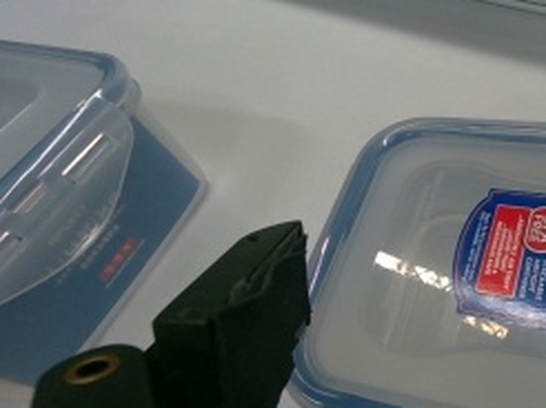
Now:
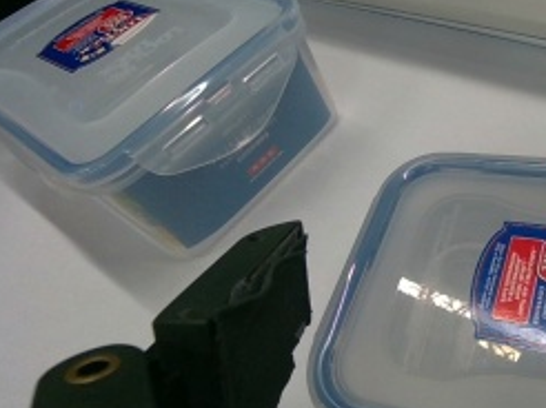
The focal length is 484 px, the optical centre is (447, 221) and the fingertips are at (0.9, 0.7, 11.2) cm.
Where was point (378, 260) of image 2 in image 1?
[354, 233]
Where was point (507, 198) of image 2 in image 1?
[493, 165]
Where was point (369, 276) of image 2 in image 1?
[345, 249]
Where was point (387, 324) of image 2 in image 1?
[364, 300]
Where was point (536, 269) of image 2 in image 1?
[523, 239]
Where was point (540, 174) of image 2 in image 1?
[528, 139]
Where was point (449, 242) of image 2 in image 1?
[431, 213]
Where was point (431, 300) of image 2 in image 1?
[411, 274]
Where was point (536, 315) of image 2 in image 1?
[522, 288]
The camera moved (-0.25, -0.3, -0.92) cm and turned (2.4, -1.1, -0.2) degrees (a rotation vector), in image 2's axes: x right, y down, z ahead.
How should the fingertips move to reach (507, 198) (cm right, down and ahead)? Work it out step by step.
In image 1: (493, 165)
Lens distortion: small
Without the rotation = (493, 165) rotated by (-2.4, 1.1, 0.2) degrees = (502, 186)
Disparity in y = 186 - 198 = -12 px
Pixels from centre = 186 - 221 = -35 px
Depth = (focal length * move down - pixels from centre * move ahead) / disparity = (484 * (-0.3) - (-35) * (-0.92)) / (-12) = (-145.2 - 32.2) / (-12) = -177.4 / (-12) = 14.8 cm
Right of the camera = (x - centre x) * depth / focal length = (507 - 447) * 14.8 / 484 = 1.8 cm
Down from the camera = (y - centre y) * depth / focal length = (198 - 221) * 14.8 / 484 = -0.7 cm
From the fingertips = (right, down, depth) - fingertips = (1.8, -0.7, 14.8) - (0.9, 0.7, 11.2) = (0.9, -1.4, 3.6) cm
Would closing now pinch that exact spot? no
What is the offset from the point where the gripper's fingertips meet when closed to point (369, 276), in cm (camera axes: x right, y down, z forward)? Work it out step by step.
In image 1: (345, 249)
Lens distortion: small
Without the rotation = (345, 249) rotated by (-2.4, 1.1, 0.2) degrees = (354, 269)
Disparity in x = 354 - 369 = -15 px
Pixels from centre = 354 - 447 = -93 px
Depth = (focal length * move right - pixels from centre * move ahead) / disparity = (484 * (-0.25) - (-93) * (-0.92)) / (-15) = (-121 - 85.56) / (-15) = -206.56 / (-15) = 13.8 cm
Right of the camera = (x - centre x) * depth / focal length = (369 - 447) * 13.8 / 484 = -2.2 cm
Down from the camera = (y - centre y) * depth / focal length = (276 - 221) * 13.8 / 484 = 1.6 cm
From the fingertips = (right, down, depth) - fingertips = (-2.2, 1.6, 13.8) - (0.9, 0.7, 11.2) = (-3.1, 0.9, 2.6) cm
Would closing now pinch that exact spot? no
